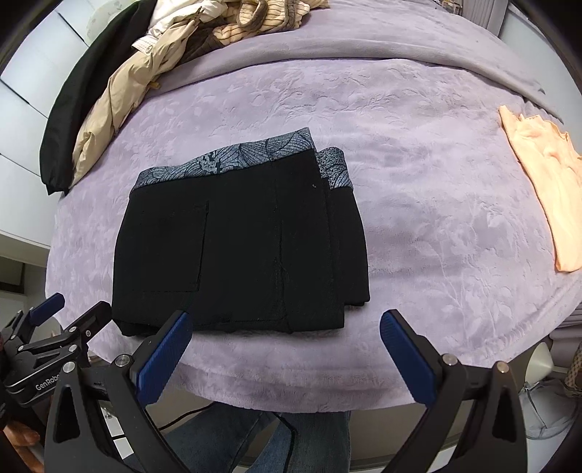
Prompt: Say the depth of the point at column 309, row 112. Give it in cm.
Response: 29.4

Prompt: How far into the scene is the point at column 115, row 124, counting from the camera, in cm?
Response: 34.5

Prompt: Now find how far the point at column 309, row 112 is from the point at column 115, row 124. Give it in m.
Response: 0.439

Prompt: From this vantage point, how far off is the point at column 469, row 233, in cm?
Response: 20.6

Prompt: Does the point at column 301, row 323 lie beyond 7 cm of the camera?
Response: yes

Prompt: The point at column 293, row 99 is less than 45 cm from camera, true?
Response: yes

